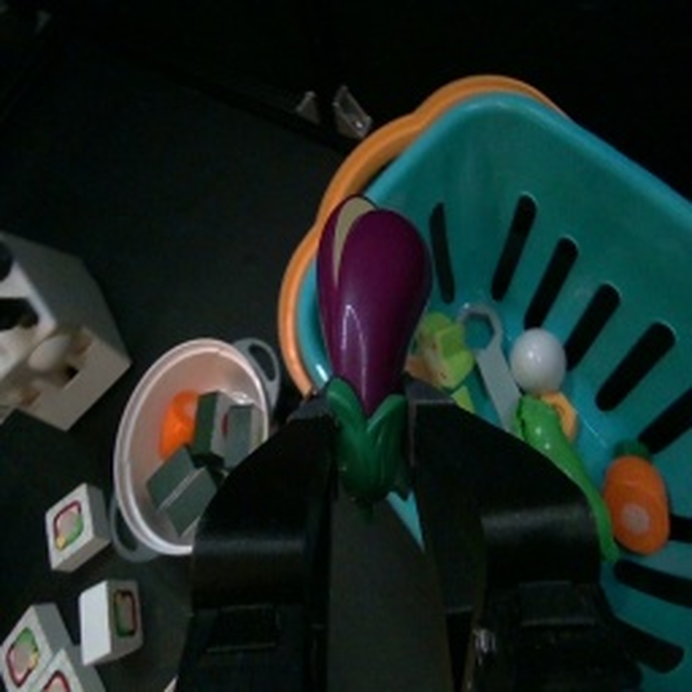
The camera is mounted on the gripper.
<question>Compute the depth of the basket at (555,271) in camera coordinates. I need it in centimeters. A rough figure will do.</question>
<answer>~27 cm.</answer>
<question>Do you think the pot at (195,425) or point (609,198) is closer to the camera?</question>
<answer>Point (609,198).</answer>
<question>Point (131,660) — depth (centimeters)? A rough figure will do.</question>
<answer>~31 cm.</answer>
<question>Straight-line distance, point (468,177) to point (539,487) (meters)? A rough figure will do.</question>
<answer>~0.21 m.</answer>
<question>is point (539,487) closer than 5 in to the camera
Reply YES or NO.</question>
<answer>YES.</answer>
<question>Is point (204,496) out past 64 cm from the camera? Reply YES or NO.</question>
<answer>NO.</answer>
